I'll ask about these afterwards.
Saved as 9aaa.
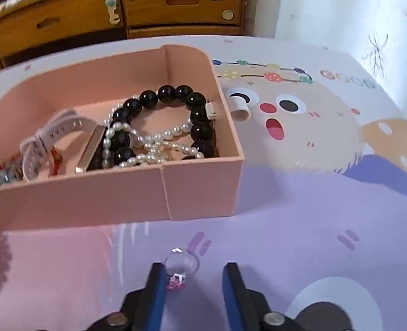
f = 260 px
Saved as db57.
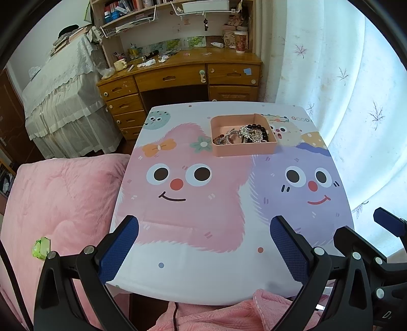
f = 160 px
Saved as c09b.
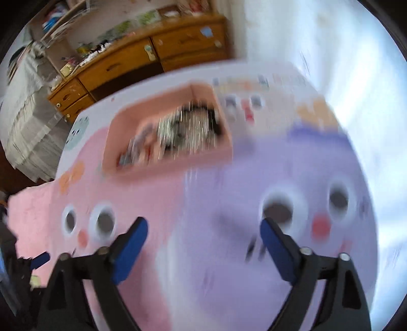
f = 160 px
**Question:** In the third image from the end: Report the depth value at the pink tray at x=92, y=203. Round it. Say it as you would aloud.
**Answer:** Twelve centimetres.

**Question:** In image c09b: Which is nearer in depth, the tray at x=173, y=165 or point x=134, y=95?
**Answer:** The tray at x=173, y=165.

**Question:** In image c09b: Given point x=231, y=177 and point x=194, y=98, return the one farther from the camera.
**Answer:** Point x=194, y=98.

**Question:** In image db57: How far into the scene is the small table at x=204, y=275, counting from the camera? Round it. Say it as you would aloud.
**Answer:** Twenty-seven centimetres.

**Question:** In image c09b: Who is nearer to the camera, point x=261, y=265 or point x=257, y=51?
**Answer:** Point x=261, y=265.

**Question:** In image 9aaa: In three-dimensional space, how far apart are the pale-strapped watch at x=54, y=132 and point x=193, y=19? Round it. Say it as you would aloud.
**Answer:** Sixty-five centimetres.

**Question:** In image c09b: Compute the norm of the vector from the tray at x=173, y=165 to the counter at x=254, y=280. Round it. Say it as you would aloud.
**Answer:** Seventeen centimetres.

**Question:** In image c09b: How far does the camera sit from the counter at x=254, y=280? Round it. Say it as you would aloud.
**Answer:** Fourteen centimetres.

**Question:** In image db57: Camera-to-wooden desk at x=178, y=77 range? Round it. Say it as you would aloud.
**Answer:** Eighty-six centimetres.

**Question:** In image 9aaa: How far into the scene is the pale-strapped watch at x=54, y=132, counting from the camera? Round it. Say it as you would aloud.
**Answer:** Sixteen centimetres.

